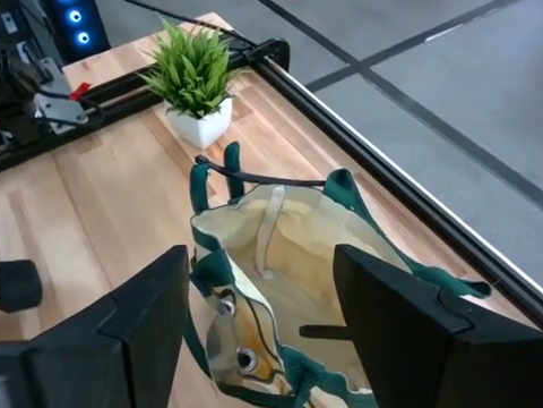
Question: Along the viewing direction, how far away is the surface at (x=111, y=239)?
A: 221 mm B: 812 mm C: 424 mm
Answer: C

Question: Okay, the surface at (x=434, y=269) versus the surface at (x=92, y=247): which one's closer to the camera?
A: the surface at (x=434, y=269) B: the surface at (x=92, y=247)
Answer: A

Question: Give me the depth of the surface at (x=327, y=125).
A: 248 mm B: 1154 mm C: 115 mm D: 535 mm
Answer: D

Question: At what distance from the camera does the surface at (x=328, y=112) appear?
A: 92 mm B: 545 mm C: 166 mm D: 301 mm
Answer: B

